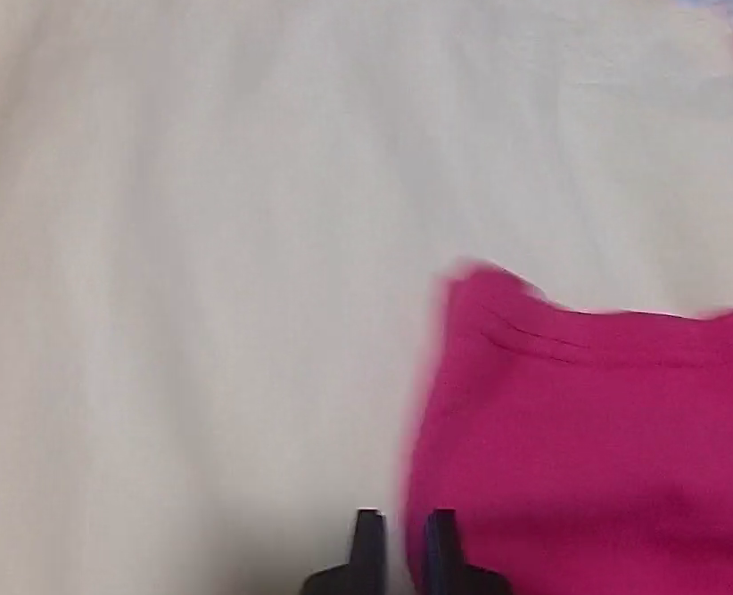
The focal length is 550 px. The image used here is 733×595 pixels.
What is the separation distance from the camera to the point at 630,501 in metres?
0.116

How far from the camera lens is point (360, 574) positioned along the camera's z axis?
0.086 metres

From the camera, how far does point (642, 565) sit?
0.367ft

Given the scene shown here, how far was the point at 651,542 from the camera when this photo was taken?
0.377 ft

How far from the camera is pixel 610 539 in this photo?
115 mm

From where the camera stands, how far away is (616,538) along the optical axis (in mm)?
115
